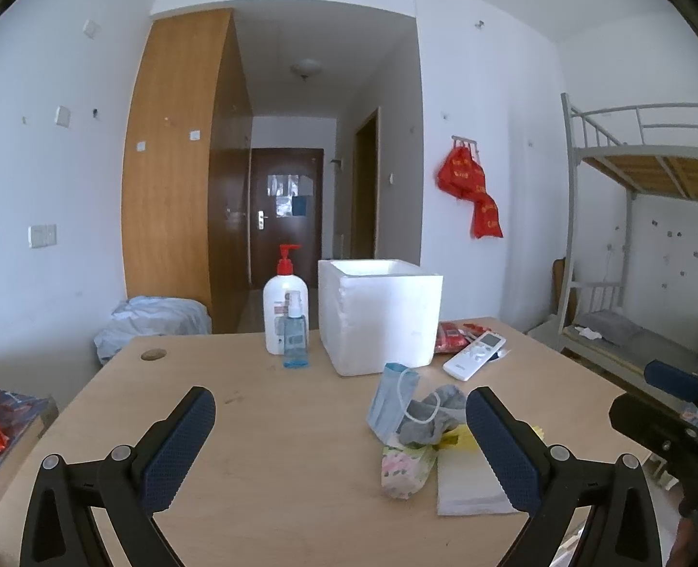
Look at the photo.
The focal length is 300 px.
3D dist point (499,72) to point (463,278) ... 1.66 m
depth reading for point (272,259) ... 4.07 m
point (391,349) depth ... 0.46 m
point (499,72) compared to point (185,325), nearer ... point (185,325)
